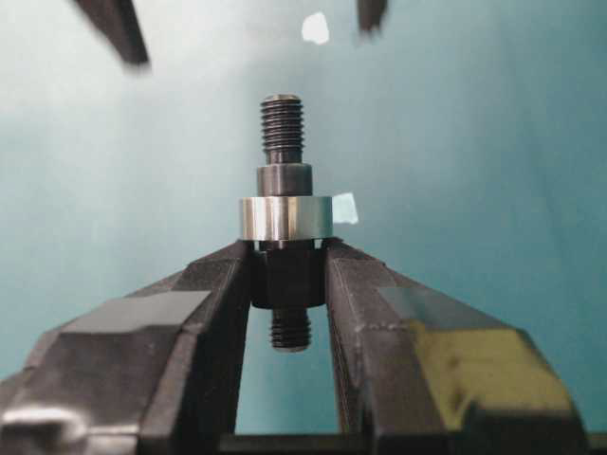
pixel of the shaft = <283, 153>
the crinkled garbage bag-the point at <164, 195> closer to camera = Crinkled garbage bag not visible.
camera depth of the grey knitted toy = No grey knitted toy in view.
